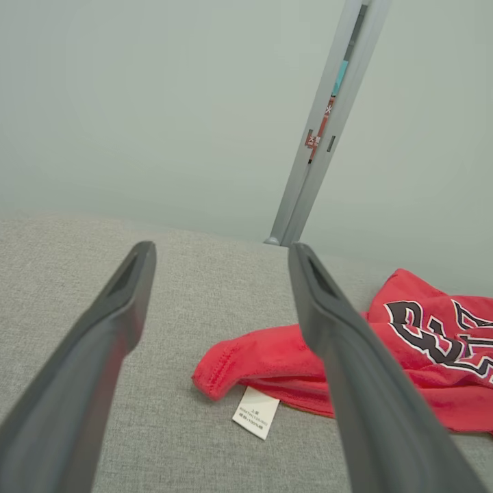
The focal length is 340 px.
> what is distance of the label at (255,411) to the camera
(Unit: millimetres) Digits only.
236
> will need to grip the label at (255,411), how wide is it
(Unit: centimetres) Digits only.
2.5
